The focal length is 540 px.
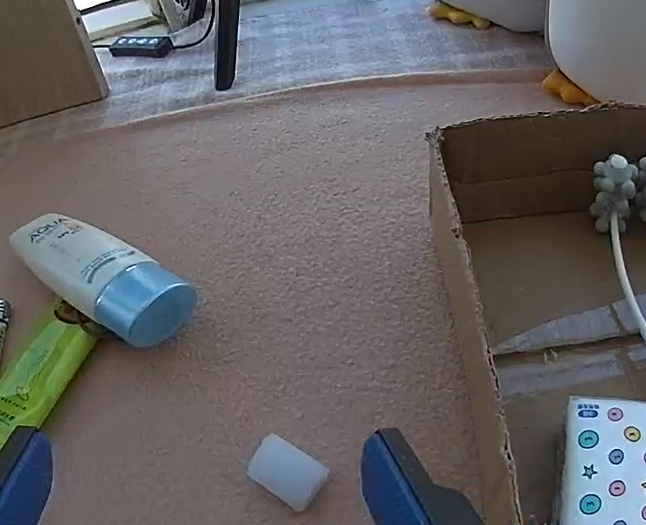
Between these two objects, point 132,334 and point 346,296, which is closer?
point 132,334

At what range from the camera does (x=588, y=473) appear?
0.166m

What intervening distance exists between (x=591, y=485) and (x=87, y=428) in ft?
0.733

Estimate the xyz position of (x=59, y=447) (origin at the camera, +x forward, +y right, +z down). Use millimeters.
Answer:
(230, -126, 91)

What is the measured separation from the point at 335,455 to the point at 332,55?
12.24 inches

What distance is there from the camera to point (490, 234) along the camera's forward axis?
27.1cm

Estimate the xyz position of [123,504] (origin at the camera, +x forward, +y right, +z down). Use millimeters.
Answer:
(210, -85, 108)

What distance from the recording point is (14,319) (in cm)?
28.5

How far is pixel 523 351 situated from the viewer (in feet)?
0.753

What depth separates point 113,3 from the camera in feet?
1.662

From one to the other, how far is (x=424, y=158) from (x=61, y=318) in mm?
228

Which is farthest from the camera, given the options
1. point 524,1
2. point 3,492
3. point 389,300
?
point 524,1

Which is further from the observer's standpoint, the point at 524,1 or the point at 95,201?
the point at 524,1

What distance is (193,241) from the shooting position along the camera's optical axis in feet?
0.989

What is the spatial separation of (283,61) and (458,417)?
1.015ft

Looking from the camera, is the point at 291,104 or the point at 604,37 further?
the point at 291,104

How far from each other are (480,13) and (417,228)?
234 millimetres

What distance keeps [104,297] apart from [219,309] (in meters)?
0.060

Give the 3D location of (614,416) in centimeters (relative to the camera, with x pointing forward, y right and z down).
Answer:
(17.8, 11.4, 5.5)

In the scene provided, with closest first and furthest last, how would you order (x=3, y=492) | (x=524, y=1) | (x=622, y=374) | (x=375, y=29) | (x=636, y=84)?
1. (x=3, y=492)
2. (x=622, y=374)
3. (x=636, y=84)
4. (x=524, y=1)
5. (x=375, y=29)

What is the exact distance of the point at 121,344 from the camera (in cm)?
26.4

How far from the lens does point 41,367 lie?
245 millimetres

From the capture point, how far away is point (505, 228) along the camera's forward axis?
0.272 metres
